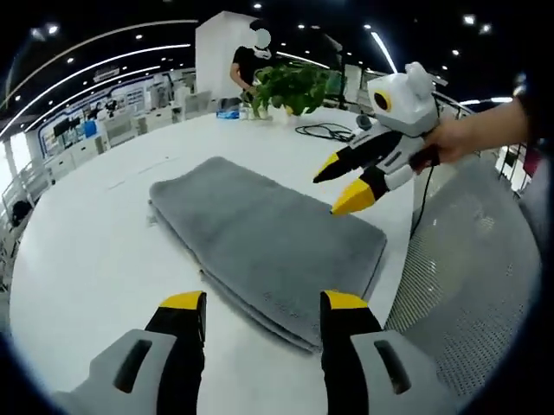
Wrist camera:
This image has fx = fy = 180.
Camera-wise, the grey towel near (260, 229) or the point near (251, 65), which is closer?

grey towel

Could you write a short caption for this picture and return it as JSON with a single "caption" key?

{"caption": "A folded grey towel on a white table, with a hand-held gripper reaching in from the right"}

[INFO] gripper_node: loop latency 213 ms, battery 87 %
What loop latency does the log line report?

The log line reports a loop latency of 213 ms.

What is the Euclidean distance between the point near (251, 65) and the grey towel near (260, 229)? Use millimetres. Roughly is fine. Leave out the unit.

1676

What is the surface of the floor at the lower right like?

Grey with a fine, mesh-like pattern

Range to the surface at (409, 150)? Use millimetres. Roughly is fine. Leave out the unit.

145

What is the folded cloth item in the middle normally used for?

Drying things off

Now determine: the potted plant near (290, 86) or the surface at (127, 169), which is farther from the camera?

potted plant near (290, 86)

